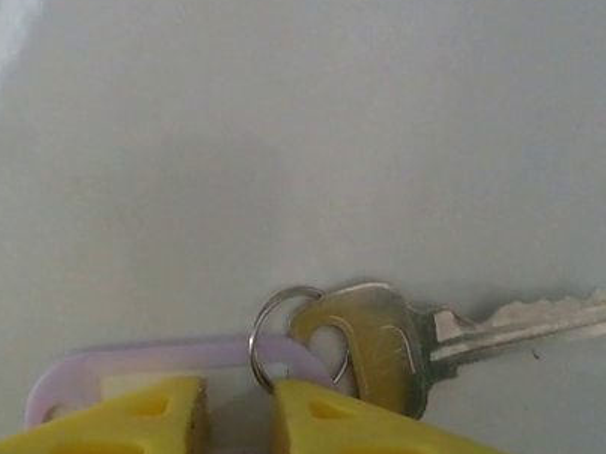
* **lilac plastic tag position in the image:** (106,367)
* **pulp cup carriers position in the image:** Not visible
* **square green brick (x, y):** No square green brick visible
